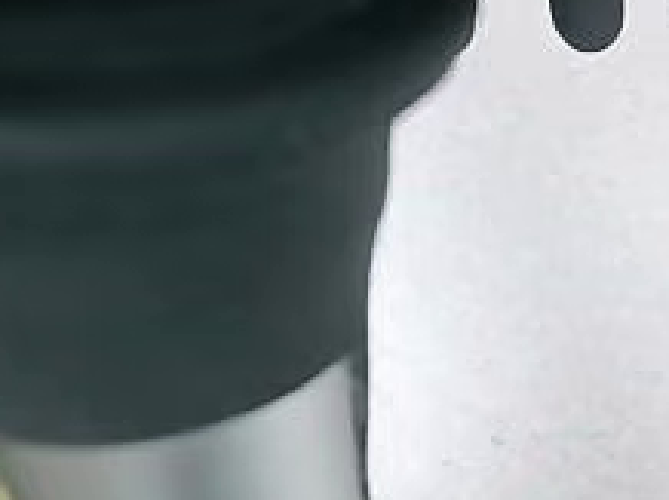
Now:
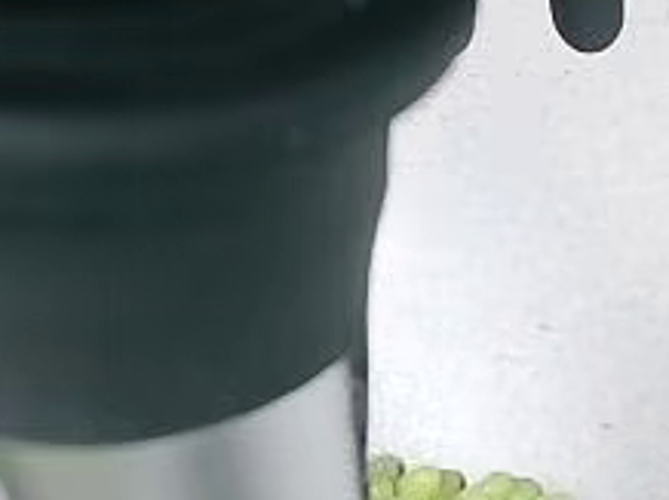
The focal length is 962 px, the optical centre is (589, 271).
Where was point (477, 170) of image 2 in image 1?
[470, 254]
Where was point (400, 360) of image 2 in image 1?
hidden
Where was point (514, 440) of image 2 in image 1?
out of view
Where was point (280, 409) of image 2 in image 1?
on the gripper
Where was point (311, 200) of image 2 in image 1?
on the gripper
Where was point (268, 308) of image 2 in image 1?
on the gripper
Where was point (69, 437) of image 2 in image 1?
on the gripper
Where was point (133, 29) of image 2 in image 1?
on the gripper
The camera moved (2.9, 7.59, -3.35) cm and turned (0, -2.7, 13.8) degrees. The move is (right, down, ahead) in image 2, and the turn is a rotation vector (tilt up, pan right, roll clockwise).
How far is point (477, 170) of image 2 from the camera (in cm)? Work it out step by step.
Match in image 1: (470, 254)
Lens distortion: small
Corrected for the turn = (470, 254) rotated by (0, 2.7, -13.8) degrees = (515, 277)
Parallax in y = 277 - 170 = 107 px
Pixels from centre = 277 - 271 = 6 px
Depth = (focal length · move down - pixels from centre · move ahead) / parallax = (962 · 7.59 - 6 · (-3.35)) / 107 = (7301.58 - (-20.1)) / 107 = 7321.68 / 107 = 68.4 cm
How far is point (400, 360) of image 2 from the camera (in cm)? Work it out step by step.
Match in image 1: hidden, so can't triangulate
Depth ≈ 63.5 cm
